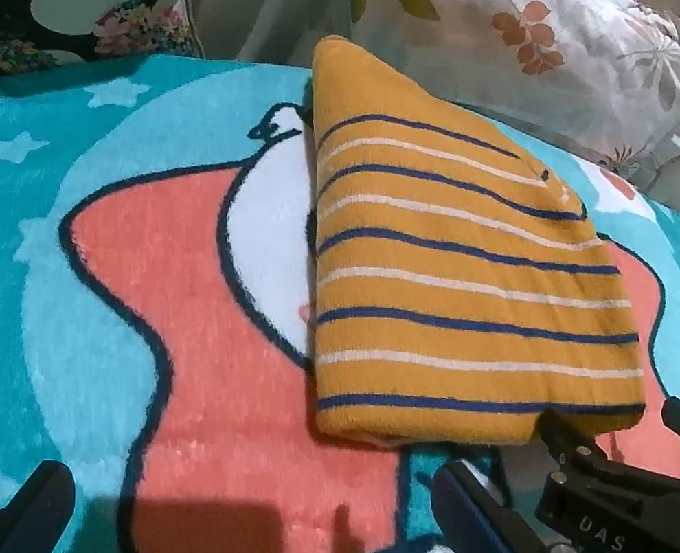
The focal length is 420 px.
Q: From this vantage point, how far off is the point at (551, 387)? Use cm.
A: 20.2
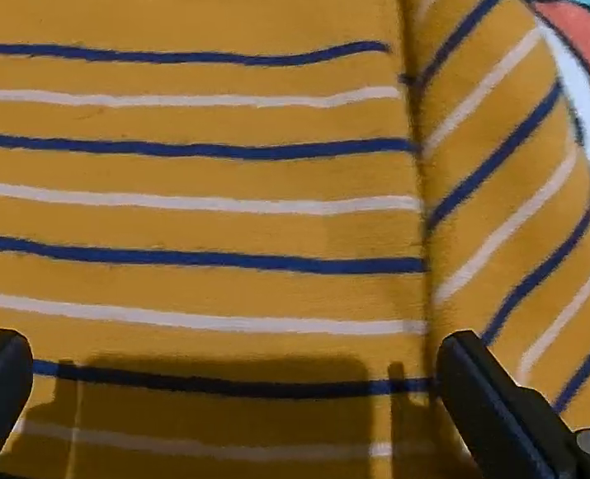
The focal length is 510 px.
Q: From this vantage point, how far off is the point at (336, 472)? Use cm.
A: 13.3
